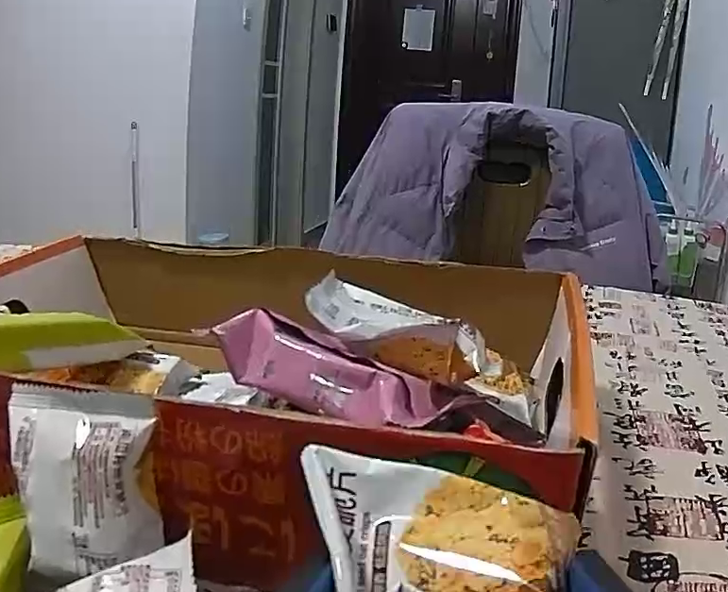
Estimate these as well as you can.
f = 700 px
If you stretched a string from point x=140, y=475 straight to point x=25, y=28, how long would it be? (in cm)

About 326.4 cm

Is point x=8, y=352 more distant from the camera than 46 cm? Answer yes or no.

No

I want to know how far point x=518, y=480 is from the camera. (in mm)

About 185 mm

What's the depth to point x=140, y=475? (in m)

About 0.204 m

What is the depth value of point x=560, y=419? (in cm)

About 25.2 cm

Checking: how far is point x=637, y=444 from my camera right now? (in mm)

About 337 mm

